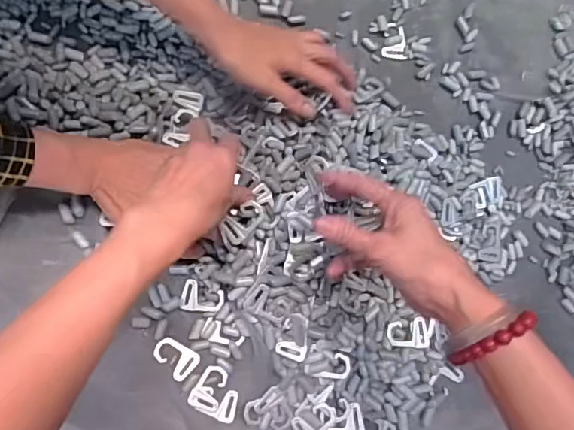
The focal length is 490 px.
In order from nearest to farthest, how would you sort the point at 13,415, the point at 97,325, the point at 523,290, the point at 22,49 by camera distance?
the point at 13,415
the point at 97,325
the point at 22,49
the point at 523,290

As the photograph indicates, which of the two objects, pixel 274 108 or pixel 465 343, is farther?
pixel 274 108

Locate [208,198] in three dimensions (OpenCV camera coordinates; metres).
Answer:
(-0.061, -0.012, 0.368)

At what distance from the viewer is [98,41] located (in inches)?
19.25

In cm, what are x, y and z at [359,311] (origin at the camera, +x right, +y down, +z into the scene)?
(7.2, 9.7, 50.1)

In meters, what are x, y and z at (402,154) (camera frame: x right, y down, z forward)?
(0.116, -0.062, 0.507)

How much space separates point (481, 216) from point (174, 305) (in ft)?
1.105

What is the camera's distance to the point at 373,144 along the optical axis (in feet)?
1.638

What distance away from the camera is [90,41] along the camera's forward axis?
48.7 centimetres

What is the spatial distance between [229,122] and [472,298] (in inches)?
11.54

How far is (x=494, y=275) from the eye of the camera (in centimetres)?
54.2

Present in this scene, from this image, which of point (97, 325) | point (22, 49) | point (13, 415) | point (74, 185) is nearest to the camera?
point (13, 415)

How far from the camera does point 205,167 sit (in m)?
0.384

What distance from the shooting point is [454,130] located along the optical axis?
1.826 feet

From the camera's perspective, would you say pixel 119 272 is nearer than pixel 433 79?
Yes

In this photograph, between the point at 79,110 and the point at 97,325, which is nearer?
the point at 97,325

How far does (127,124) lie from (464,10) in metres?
0.402

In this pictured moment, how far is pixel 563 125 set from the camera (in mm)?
563

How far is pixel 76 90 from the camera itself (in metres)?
0.466

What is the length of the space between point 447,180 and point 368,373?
21.9cm

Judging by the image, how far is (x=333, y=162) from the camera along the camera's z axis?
0.479 metres

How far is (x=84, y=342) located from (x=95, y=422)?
19.9 centimetres

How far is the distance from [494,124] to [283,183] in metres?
0.262
